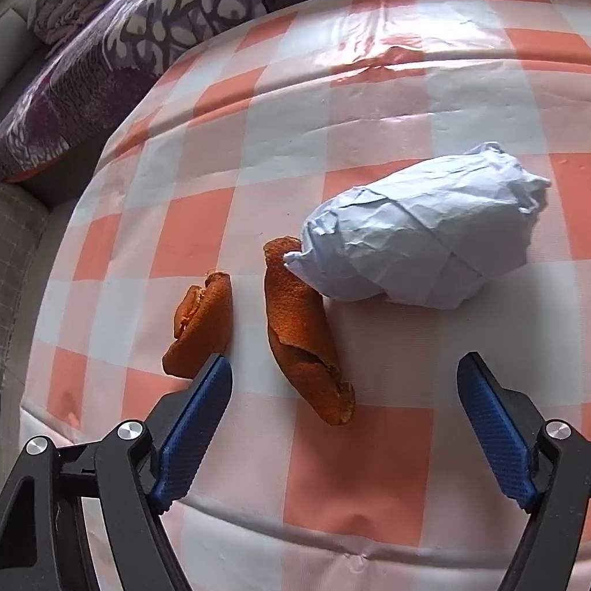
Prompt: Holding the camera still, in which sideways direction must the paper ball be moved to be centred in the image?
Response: Left

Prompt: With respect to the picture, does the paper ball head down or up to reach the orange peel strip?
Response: Down

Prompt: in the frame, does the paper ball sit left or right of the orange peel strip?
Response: Right

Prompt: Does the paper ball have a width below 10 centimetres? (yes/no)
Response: Yes

